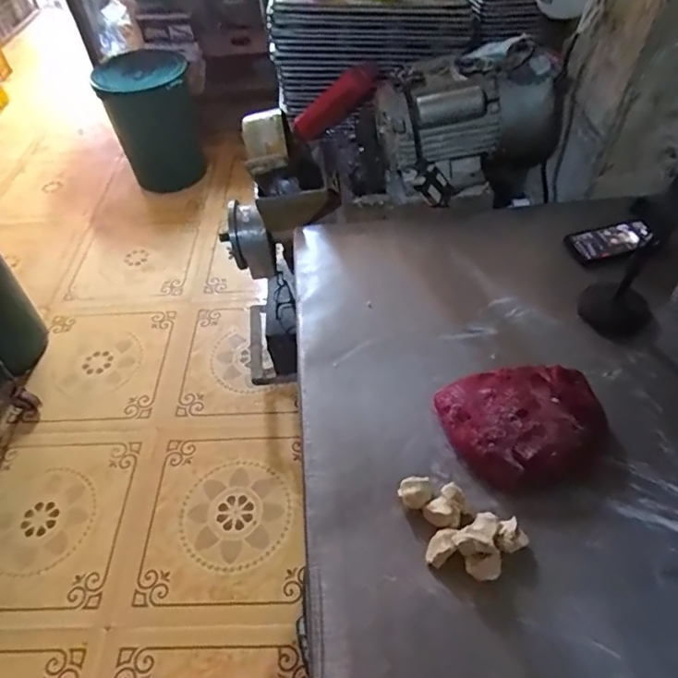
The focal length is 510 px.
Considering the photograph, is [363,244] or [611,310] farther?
[363,244]

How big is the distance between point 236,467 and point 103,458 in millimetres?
433

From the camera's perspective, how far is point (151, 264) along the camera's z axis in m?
2.185

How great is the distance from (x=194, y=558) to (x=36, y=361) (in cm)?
95.7

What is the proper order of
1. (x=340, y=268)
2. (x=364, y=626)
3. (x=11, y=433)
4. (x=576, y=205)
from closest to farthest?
(x=364, y=626), (x=340, y=268), (x=576, y=205), (x=11, y=433)

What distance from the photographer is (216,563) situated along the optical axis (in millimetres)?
1424

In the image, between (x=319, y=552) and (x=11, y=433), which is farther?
(x=11, y=433)

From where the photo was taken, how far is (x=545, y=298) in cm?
91.2

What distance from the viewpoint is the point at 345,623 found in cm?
60.1

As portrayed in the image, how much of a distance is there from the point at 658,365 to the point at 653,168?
55.5 cm

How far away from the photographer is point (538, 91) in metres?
1.014

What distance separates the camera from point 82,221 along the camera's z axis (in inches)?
95.96

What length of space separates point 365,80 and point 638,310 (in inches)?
30.53

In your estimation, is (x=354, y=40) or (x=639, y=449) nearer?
(x=639, y=449)

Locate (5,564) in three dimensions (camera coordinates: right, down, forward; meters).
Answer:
(-0.930, 0.629, 1.428)

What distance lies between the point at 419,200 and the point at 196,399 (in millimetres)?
1062

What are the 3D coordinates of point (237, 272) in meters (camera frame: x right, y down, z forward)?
(-0.416, -0.272, 2.109)

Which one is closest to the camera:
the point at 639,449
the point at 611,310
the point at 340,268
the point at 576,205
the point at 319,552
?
the point at 319,552

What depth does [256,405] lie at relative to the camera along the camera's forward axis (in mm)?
1739

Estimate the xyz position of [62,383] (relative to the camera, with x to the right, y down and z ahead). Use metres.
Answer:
(-0.976, 0.158, 1.808)

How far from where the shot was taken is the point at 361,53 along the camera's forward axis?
119.7 centimetres

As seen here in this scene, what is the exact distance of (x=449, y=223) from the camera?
112.3 centimetres

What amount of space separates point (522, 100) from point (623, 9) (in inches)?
9.55
